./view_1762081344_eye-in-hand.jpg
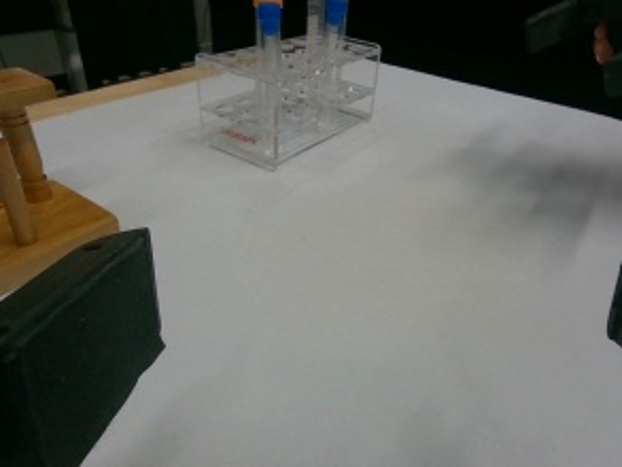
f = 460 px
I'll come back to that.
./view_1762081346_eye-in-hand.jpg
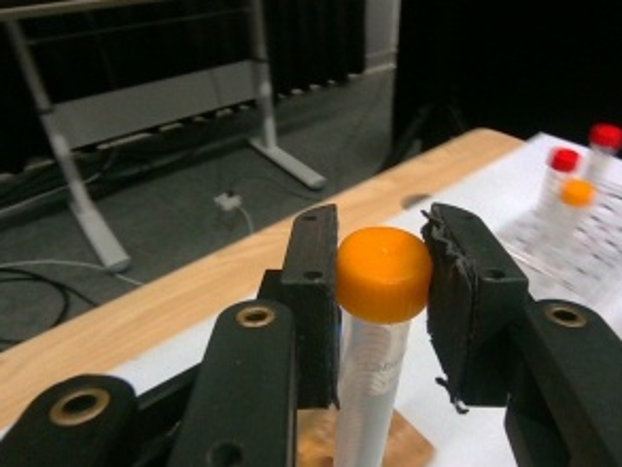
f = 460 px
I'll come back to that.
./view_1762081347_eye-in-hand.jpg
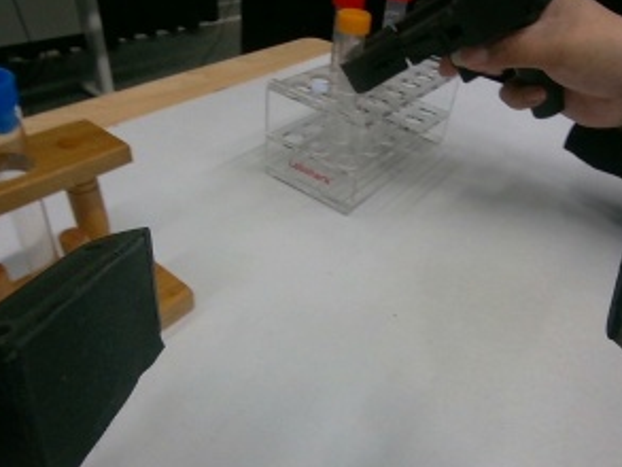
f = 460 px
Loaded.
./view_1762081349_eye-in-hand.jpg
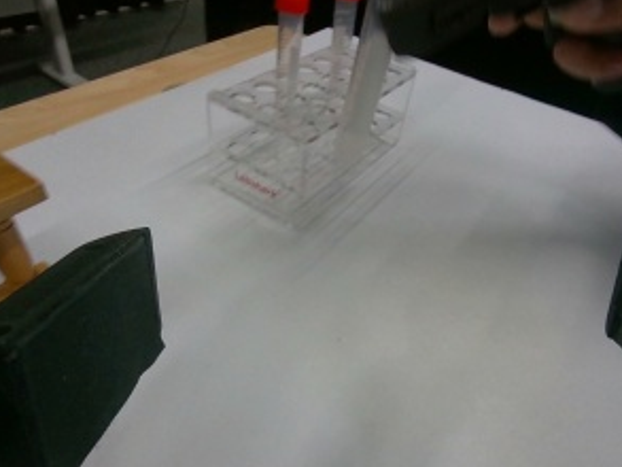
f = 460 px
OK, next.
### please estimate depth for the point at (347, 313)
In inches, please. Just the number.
10.6

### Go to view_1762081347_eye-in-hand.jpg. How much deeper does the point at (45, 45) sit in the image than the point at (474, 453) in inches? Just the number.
70.6

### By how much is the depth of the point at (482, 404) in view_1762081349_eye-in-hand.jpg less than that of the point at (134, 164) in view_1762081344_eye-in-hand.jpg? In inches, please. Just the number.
5.1

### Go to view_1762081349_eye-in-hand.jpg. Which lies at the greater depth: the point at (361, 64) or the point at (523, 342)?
point at (523, 342)

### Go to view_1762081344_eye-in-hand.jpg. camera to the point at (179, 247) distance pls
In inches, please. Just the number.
10.9

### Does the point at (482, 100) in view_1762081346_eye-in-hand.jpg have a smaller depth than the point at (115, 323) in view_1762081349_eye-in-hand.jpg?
No

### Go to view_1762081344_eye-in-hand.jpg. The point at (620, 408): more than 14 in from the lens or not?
No

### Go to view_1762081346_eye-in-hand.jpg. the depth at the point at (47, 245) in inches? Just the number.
60.9

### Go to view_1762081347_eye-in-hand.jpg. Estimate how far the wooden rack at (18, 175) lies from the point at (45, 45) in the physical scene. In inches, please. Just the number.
86.4

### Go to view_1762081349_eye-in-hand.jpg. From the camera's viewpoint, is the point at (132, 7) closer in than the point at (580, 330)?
No

